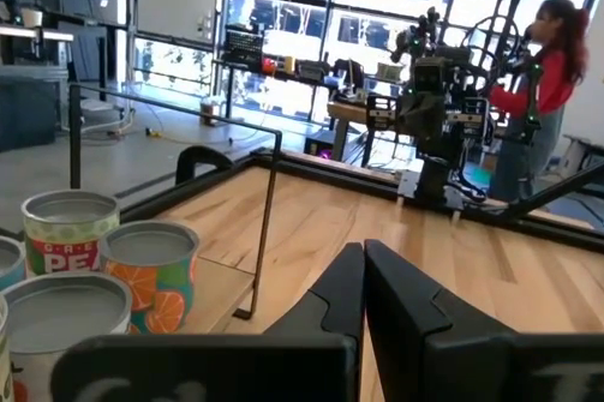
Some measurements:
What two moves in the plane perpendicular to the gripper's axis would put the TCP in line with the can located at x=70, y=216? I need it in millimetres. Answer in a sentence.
It's 203 mm to the left and 63 mm down in the gripper's frame.
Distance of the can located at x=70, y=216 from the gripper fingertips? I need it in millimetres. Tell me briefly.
I'd put it at 272 mm.
